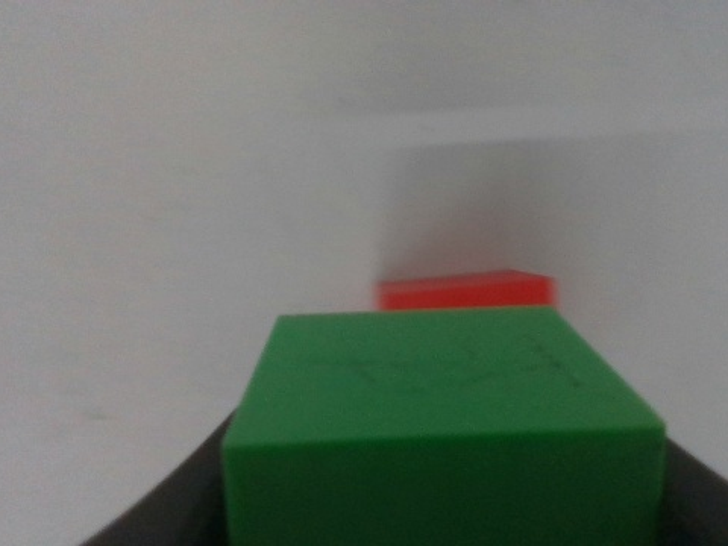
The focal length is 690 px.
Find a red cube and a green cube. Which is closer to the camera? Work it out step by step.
Red cube: at (463, 291), depth ≈ 23.1 cm
Green cube: at (443, 425), depth ≈ 8.4 cm
Compare the depths: 8.4 < 23.1
Closer to the camera: green cube
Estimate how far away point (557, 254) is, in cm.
25.0
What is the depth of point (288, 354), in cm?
11.7
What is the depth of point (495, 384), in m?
0.098
